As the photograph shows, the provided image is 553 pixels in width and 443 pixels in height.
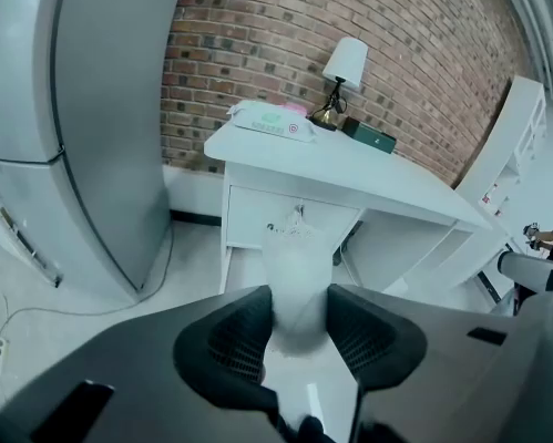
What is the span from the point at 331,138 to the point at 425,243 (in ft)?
2.188

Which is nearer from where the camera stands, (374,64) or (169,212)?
(374,64)

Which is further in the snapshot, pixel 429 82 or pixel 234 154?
pixel 429 82

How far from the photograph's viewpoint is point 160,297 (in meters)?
0.742

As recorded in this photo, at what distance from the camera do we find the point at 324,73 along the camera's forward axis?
53.5cm

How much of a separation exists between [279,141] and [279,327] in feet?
1.067

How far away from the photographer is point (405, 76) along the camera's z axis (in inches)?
21.57

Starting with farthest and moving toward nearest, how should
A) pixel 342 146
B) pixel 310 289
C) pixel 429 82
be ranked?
pixel 429 82 > pixel 342 146 > pixel 310 289

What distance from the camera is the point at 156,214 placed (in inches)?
33.69

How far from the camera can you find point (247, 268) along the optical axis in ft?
2.022

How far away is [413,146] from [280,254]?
4.234 ft

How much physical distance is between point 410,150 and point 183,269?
160.7cm

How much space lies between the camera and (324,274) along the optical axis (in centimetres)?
9.6

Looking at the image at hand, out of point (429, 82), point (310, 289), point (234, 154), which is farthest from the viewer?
point (429, 82)

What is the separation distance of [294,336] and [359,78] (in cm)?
85.5

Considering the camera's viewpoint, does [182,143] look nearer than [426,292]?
Yes

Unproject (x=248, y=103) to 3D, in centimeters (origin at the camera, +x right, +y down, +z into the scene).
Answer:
(-6.4, -24.5, 30.2)

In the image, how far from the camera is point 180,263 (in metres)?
0.902

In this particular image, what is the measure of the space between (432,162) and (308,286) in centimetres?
152.1

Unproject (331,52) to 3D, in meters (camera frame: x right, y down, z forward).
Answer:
(0.230, -0.767, 0.513)

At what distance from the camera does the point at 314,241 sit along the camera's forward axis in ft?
0.324

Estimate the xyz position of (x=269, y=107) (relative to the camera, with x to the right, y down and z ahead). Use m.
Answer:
(-0.020, -0.240, 0.310)

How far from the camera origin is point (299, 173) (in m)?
0.254
